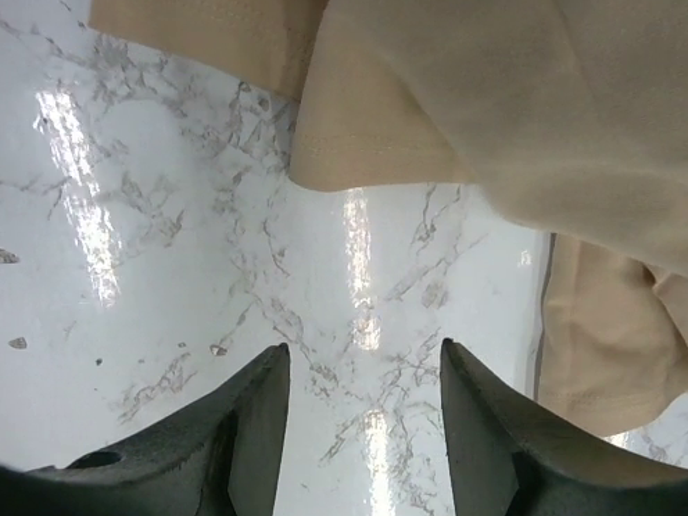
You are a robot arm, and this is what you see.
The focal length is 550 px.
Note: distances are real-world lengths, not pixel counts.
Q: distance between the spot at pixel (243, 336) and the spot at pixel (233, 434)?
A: 0.135 m
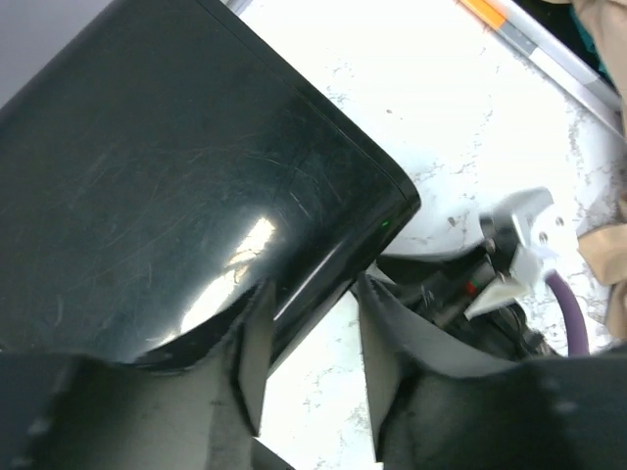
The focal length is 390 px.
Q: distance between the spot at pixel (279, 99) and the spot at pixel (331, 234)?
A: 0.072 m
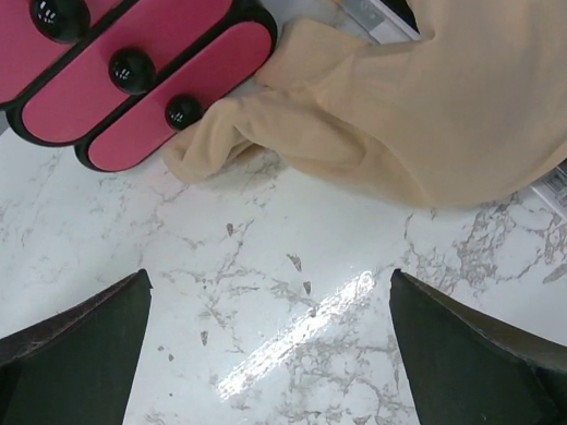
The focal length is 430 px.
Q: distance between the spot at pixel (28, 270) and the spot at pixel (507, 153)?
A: 0.424 m
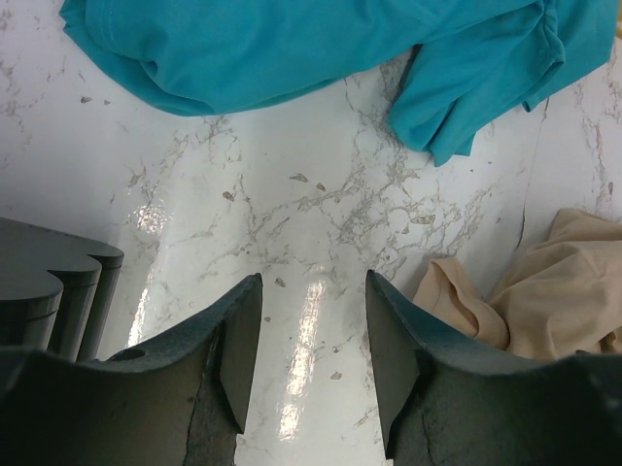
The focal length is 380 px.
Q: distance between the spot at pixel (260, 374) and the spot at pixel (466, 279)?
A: 0.215 m
